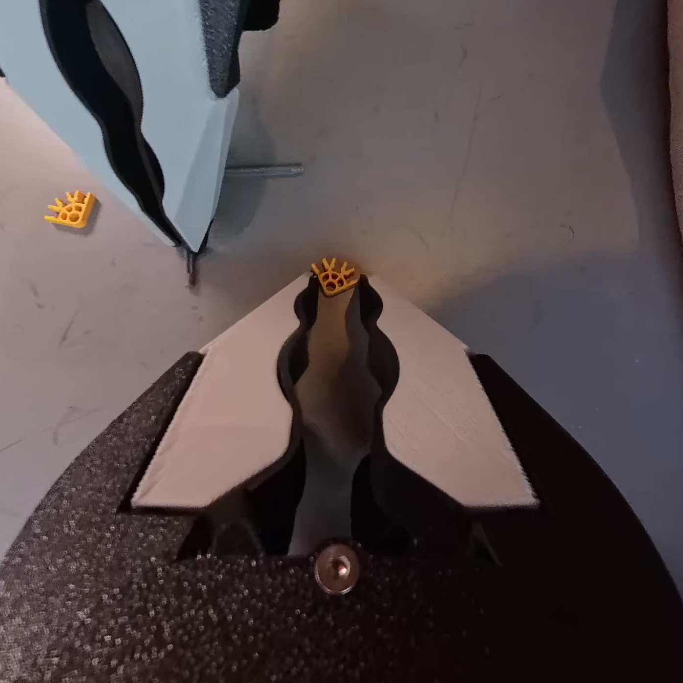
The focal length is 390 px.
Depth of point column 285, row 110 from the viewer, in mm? About 164 millimetres.
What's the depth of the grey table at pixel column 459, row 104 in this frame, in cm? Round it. About 16 centimetres.
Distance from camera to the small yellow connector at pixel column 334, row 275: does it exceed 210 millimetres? Nope.
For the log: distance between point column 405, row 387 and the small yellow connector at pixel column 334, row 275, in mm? About 77 millimetres.
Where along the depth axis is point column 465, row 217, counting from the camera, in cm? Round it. About 16 centimetres.
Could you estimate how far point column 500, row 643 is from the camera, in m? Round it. About 0.05 metres.
